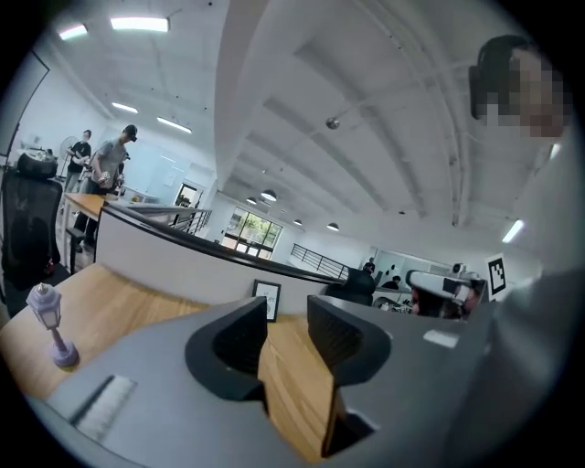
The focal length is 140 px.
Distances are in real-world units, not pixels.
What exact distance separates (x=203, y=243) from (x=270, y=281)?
0.387 m

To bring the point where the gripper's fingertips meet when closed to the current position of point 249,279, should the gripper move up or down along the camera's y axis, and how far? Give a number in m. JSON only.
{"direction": "down", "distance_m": 0.185}

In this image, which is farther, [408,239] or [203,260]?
[408,239]

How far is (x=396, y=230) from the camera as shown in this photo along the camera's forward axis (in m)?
4.459

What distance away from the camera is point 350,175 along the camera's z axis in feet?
12.318

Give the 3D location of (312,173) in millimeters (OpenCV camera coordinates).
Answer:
(786, -2024, 4508)

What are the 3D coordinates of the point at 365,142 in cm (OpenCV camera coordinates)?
(169.0, -200.1, 252.3)

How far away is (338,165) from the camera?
363.4 cm

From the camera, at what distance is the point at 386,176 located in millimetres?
3253

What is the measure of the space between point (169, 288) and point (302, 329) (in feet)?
2.277

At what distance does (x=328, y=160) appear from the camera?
11.753 feet

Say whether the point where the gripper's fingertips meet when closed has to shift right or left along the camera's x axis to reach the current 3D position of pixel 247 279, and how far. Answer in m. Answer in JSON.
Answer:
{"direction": "left", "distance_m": 0.217}

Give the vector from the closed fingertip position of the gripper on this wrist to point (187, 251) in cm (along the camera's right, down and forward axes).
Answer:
(-44.3, 3.3, 39.9)

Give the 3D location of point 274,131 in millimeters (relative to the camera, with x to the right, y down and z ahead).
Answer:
(-383, -2630, 3117)

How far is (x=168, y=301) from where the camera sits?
43.1 centimetres

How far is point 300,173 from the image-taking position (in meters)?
4.642

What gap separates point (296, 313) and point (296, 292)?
0.158 meters

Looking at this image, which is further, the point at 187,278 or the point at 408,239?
the point at 408,239

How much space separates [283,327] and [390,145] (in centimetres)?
339.7

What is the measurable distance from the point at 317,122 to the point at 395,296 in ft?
12.353

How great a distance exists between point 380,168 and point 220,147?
3796 mm

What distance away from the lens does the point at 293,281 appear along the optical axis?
0.780 m

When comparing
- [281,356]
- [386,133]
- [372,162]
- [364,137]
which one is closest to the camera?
[281,356]

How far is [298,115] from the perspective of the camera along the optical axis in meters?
2.552

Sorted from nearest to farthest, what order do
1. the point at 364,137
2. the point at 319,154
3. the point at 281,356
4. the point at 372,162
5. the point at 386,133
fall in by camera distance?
the point at 281,356 → the point at 386,133 → the point at 364,137 → the point at 372,162 → the point at 319,154

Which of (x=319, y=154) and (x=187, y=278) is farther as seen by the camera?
(x=319, y=154)

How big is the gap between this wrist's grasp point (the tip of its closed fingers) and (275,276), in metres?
0.643
